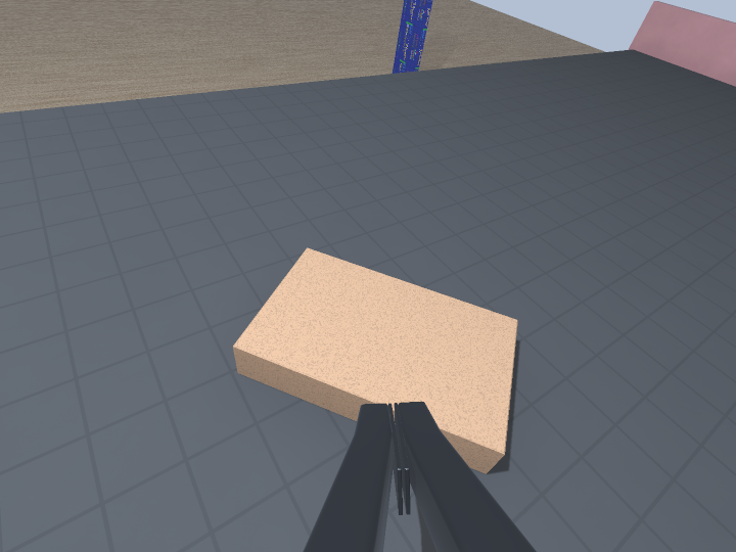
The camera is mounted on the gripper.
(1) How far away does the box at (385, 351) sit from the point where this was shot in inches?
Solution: 9 in
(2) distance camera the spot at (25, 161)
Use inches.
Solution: 15 in
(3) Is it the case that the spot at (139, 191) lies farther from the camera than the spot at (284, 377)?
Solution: yes
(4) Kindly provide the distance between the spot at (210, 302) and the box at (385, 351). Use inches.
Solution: 5 in
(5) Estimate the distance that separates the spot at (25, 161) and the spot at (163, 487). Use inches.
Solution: 14 in
